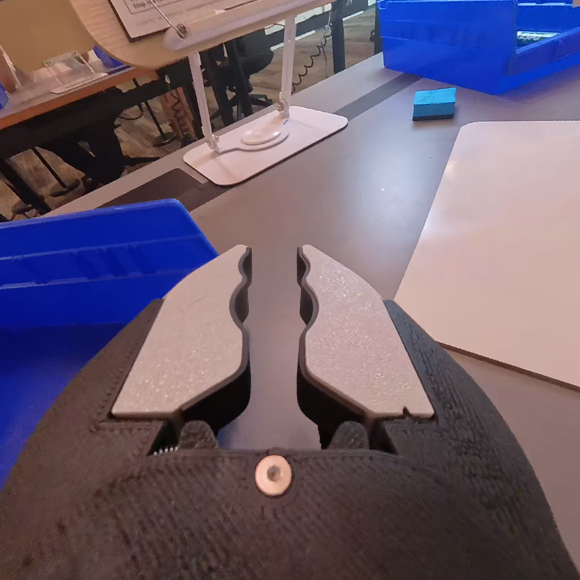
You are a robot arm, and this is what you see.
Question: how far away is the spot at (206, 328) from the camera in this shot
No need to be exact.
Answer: 0.08 metres

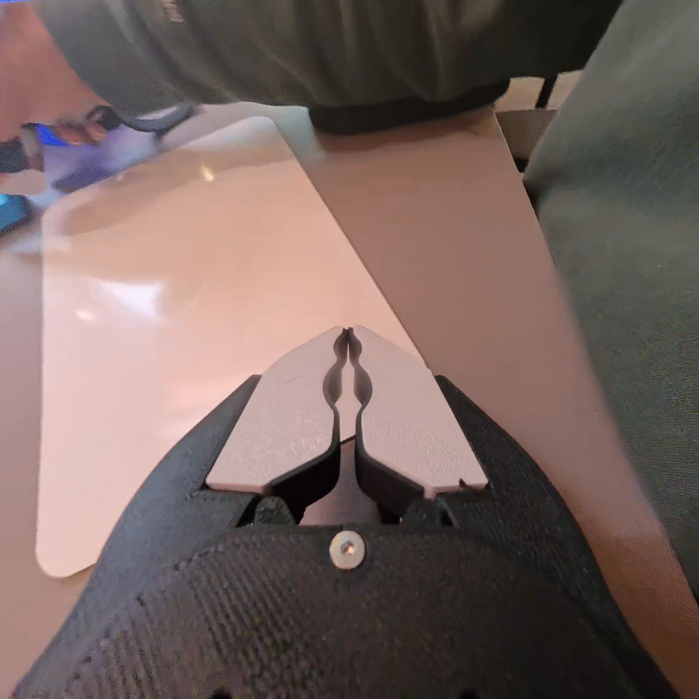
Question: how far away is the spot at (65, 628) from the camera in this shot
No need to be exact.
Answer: 0.05 metres

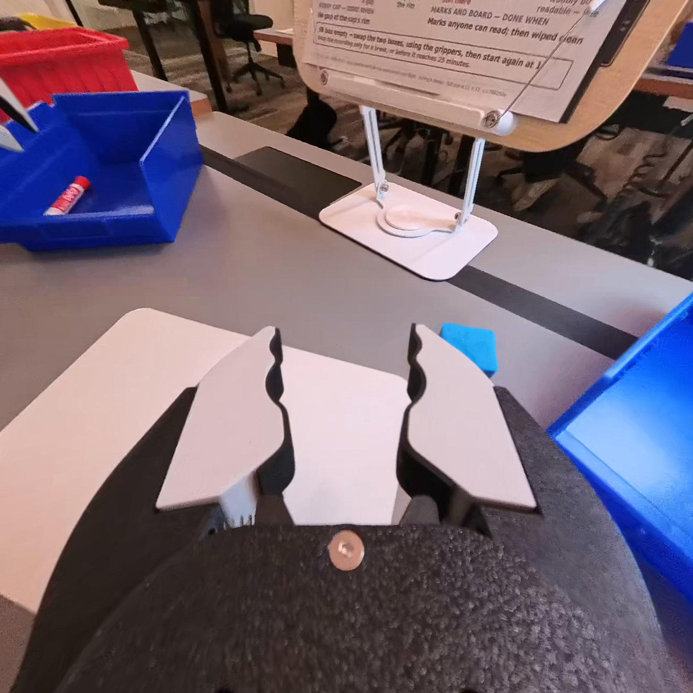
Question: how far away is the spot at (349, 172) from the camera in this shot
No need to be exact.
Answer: 0.53 metres

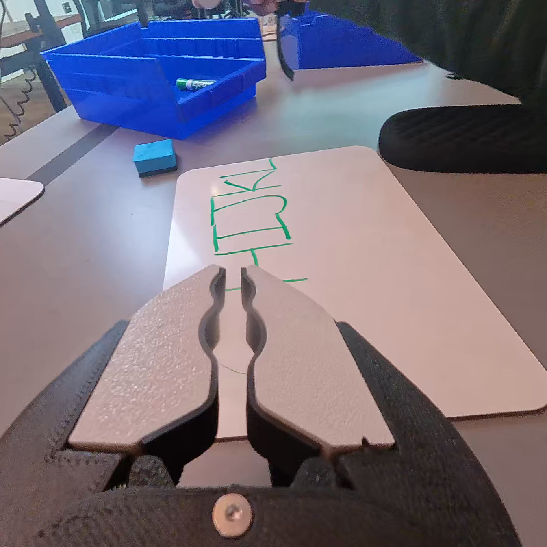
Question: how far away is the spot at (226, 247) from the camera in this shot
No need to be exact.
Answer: 0.29 metres

